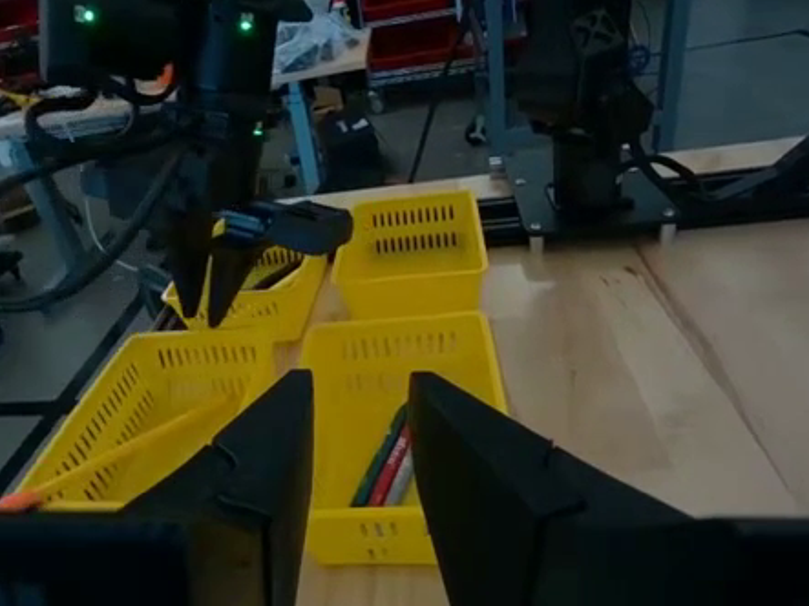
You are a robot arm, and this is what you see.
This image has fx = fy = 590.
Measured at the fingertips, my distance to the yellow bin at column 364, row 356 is 0.278 m.
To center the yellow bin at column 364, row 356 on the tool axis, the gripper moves 0.019 m to the right and 0.111 m down.
